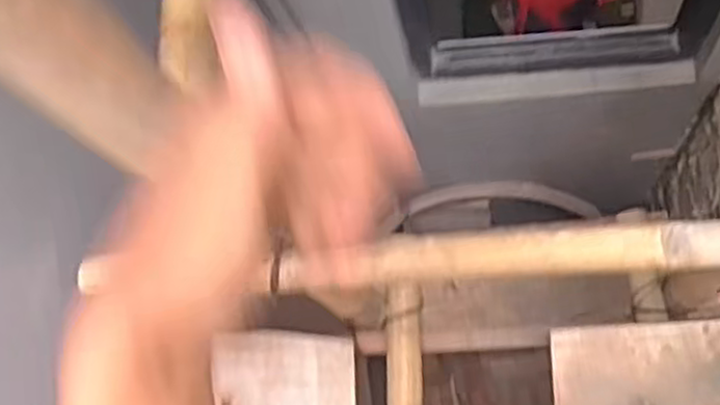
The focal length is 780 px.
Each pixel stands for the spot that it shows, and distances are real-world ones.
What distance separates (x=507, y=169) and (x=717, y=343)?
42.39 inches

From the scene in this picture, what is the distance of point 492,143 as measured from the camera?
2.153 metres

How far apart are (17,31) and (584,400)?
1056mm

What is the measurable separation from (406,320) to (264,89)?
116.4cm

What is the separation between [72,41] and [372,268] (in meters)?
0.422

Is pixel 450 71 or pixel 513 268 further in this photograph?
pixel 450 71

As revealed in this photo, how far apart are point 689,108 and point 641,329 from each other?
99.0 cm

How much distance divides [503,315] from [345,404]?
1.073 m

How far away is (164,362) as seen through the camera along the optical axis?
27.8 cm

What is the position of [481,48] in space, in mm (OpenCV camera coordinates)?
(279, -351, 1766)

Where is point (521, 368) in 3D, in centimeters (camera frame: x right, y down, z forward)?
(55.3, 57.1, 261.8)

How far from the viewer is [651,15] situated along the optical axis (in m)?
2.375

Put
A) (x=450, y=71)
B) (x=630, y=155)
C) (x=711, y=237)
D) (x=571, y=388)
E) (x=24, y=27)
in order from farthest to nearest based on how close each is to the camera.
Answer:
1. (x=630, y=155)
2. (x=450, y=71)
3. (x=571, y=388)
4. (x=711, y=237)
5. (x=24, y=27)

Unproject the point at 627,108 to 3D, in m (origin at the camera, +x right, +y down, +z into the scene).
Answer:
(0.732, -0.260, 2.066)

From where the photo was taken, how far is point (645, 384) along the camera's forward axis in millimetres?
1216

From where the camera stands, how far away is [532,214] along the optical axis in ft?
8.022

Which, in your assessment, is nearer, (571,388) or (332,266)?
(332,266)

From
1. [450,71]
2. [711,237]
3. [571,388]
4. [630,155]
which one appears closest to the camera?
[711,237]

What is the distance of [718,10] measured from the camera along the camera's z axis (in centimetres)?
142.5

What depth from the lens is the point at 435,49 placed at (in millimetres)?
1773

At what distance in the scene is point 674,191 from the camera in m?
2.123

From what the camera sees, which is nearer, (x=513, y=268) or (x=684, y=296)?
(x=513, y=268)

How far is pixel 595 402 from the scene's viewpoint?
4.014 ft
